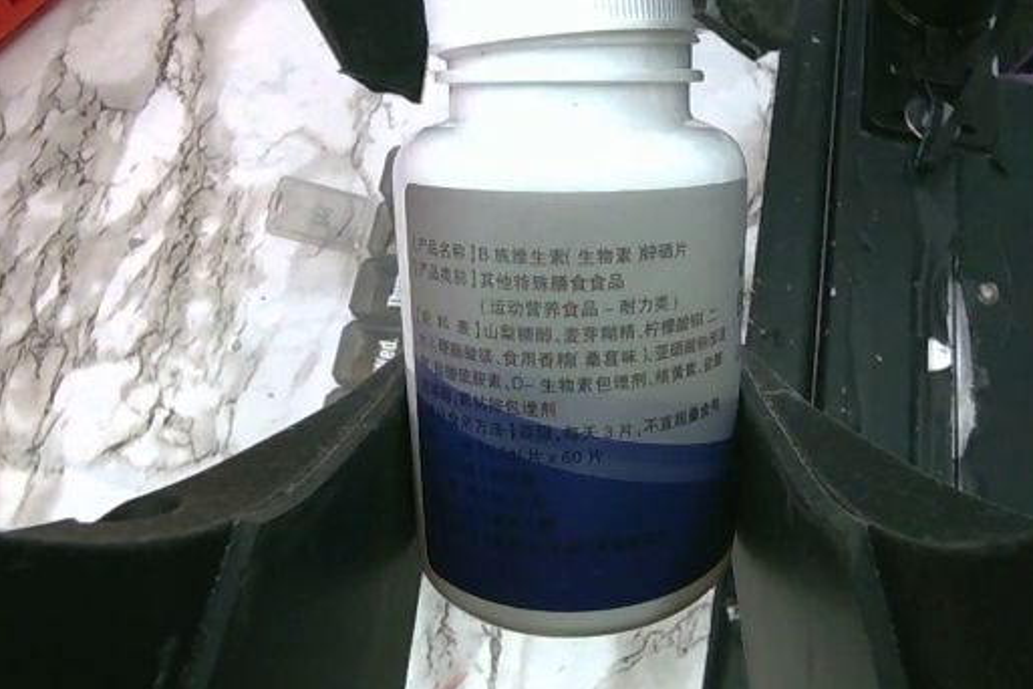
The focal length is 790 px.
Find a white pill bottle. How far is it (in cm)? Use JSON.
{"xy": [570, 274], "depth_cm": 9.3}
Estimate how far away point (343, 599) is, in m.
0.092
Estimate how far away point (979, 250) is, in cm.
38.6
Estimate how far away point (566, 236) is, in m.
0.092
